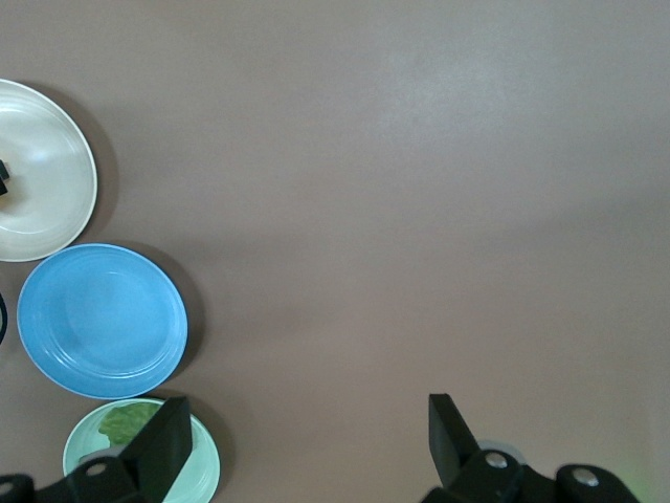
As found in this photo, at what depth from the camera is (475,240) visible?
511mm

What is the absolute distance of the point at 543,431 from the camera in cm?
57.2

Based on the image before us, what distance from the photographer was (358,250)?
0.51 m

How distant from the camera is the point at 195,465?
0.54m

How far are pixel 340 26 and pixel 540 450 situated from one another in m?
0.62

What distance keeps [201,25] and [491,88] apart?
0.34m

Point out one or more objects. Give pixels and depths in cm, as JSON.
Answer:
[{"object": "round blue plate", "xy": [103, 320], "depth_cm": 50.3}]

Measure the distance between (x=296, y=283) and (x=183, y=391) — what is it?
0.691 ft

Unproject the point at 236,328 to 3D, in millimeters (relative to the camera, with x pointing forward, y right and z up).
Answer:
(518, -130, -96)

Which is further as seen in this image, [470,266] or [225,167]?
[470,266]

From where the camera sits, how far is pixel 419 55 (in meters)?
0.46

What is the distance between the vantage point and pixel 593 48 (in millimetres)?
472

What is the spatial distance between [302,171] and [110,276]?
266mm

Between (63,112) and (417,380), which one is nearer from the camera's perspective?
(63,112)

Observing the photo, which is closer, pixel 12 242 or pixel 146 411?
pixel 12 242

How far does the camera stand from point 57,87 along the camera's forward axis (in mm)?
450

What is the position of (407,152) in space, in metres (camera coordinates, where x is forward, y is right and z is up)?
(0.486, 0.084, 0.121)

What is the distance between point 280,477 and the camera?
56.6cm
